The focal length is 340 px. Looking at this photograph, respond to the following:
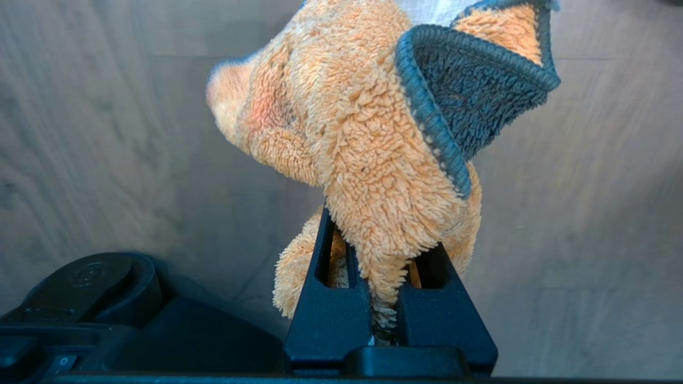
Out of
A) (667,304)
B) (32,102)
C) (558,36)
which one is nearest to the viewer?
(558,36)

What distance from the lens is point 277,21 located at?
352 millimetres

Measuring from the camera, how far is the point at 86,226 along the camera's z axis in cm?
47.5

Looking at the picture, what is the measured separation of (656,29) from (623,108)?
0.076 metres

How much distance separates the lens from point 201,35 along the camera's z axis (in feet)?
1.192

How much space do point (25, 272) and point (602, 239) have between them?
81.3cm

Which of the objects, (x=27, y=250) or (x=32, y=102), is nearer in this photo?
(x=32, y=102)

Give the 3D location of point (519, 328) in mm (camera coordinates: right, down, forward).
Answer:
(264, 196, 502)

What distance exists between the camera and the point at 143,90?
39.2cm

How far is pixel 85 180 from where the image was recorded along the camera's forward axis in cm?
44.4

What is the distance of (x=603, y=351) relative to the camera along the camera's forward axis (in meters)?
0.510

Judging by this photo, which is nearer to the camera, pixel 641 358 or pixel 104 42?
pixel 104 42

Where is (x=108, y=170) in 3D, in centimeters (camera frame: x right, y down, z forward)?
(-29.9, -3.2, 43.7)

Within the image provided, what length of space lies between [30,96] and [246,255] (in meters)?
0.320

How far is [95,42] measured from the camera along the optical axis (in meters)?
0.372

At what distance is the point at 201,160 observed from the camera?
42.6 cm

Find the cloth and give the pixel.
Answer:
[367,139]

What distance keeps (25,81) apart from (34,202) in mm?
165
